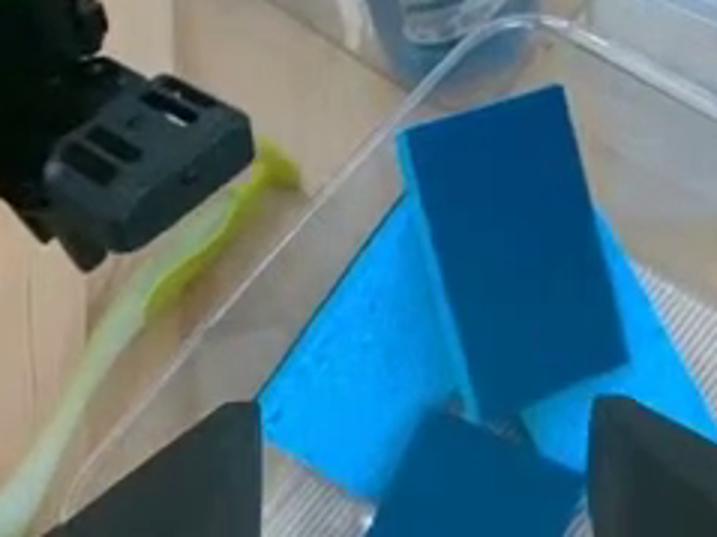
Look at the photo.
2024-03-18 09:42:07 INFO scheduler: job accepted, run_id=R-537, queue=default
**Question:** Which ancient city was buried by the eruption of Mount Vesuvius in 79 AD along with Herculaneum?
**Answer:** The city of Pompeii was buried along with Herculaneum.

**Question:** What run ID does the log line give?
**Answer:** The run ID is R-537.

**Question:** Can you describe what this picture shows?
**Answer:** Several blue rectangular blocks that look like sponges lie in a clear plastic container, with a green and whitish long-handled item beside it and black gripper parts at the edges.

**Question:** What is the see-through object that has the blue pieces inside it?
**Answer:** A clear plastic container

**Question:** How big is the sponges at (x=505, y=283) along its longest side?
**Answer:** 10.4 cm

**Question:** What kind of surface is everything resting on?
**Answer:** Things are resting on a light wooden surface.

